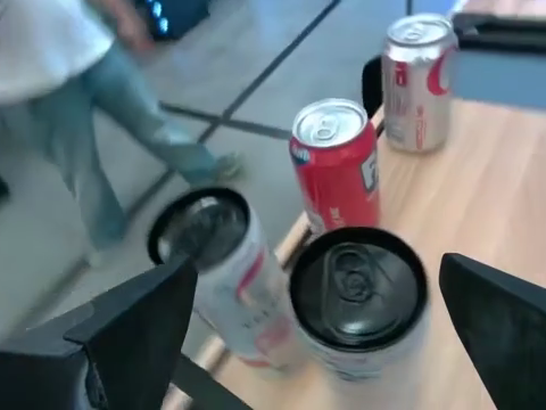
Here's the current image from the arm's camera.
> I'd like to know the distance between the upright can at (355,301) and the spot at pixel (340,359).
2 cm.
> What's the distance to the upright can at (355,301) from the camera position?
14 cm.
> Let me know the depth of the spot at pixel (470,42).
57 cm.
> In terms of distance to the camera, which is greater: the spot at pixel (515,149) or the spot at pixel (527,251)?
The spot at pixel (515,149).
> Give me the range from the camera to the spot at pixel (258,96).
213 cm.
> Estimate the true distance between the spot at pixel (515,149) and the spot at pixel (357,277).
33 cm.
